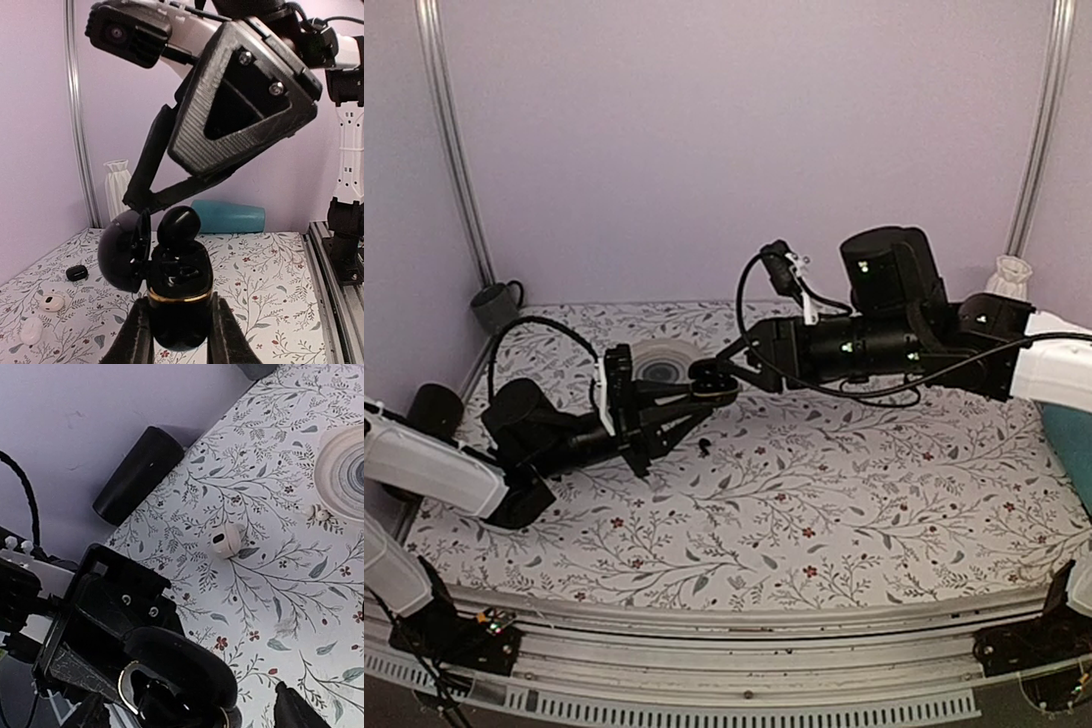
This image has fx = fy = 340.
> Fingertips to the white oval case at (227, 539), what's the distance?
39 cm
